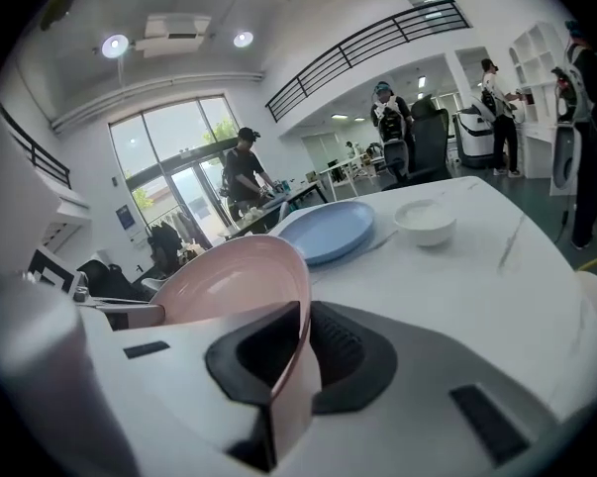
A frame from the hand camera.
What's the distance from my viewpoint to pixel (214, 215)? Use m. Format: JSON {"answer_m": 3.68}
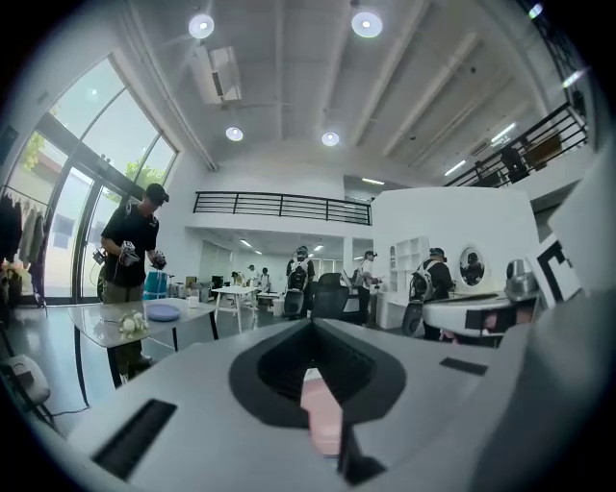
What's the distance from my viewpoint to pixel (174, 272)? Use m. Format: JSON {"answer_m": 3.42}
